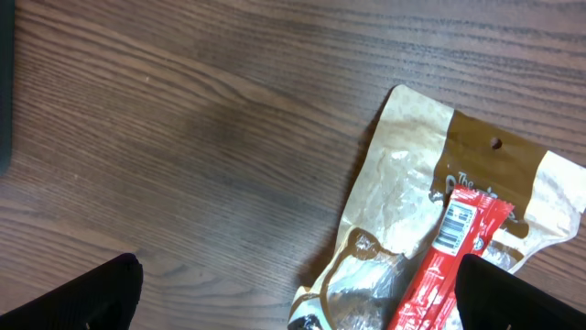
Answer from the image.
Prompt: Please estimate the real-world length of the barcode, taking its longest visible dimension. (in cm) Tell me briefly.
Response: Approximately 3.3 cm.

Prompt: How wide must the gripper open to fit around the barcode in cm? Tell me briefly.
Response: Somewhere near 1.5 cm.

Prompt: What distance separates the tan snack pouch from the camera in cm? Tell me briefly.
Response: It's about 19.4 cm away.

